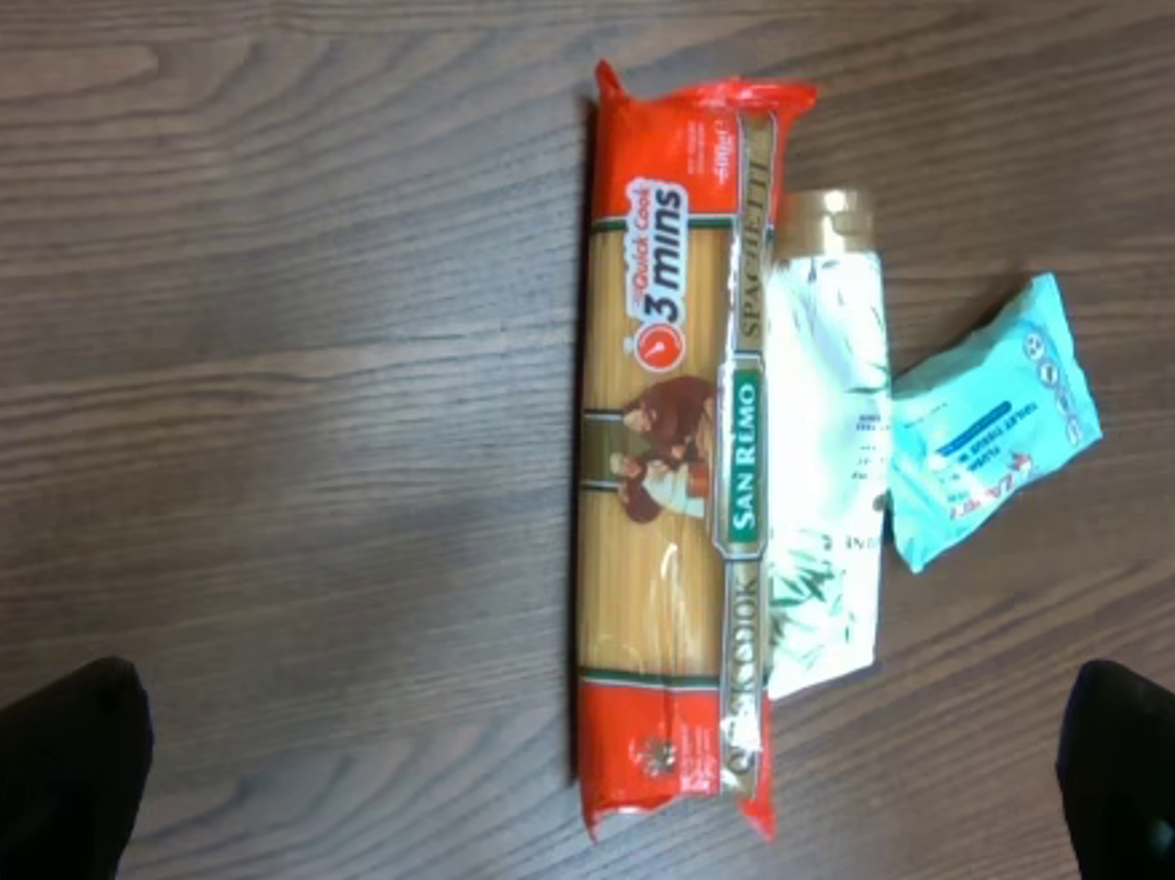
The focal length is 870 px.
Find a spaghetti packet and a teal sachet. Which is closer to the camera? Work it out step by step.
Spaghetti packet: pixel (673, 426), depth ≈ 33.7 cm
Teal sachet: pixel (988, 426), depth ≈ 38.8 cm
Depths: 33.7 < 38.8
Closer: spaghetti packet
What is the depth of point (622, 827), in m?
0.375
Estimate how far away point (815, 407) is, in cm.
34.9
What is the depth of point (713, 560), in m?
0.338
